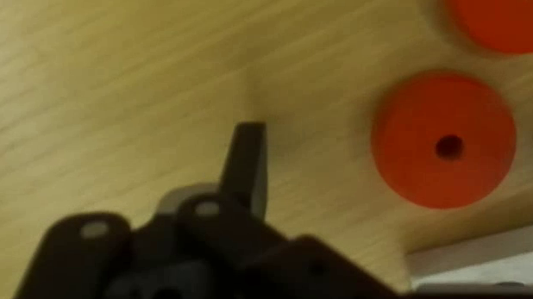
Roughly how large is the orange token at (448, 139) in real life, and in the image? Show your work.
Real size ≈ 3.6 cm
Edge pixels: (371, 139), (516, 139)
Size in the image = 516 − 371 = 145 px
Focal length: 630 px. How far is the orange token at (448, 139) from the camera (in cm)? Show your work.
Distance = focal length × real size ÷ size in the image = 630 × 3.6 ÷ 145 = 15.6 cm
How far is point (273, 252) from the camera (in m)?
0.10
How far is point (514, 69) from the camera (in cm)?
16.5
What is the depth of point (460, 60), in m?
0.16
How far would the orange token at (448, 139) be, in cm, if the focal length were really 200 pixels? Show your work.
Distance = focal length × real size ÷ size in the image = 200 × 3.6 ÷ 145 = 5.0 cm
